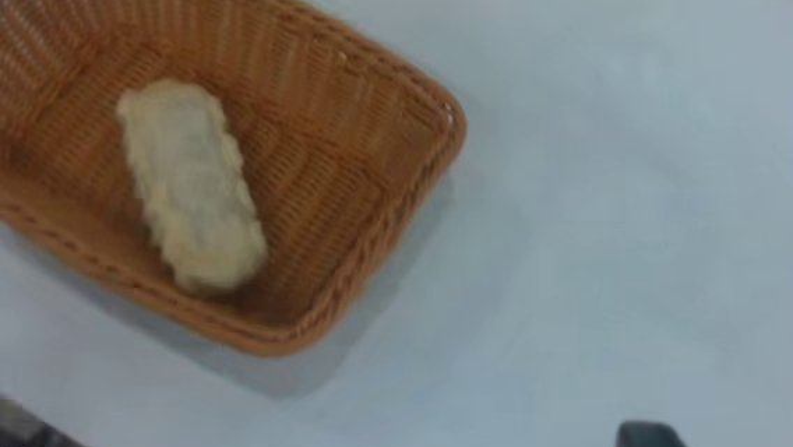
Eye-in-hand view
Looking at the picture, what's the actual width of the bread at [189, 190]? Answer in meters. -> 0.060 meters
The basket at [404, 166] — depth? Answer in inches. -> 20.9 inches
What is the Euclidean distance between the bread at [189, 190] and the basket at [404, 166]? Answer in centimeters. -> 13.0 centimeters
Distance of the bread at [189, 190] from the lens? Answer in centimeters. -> 49.7 centimeters
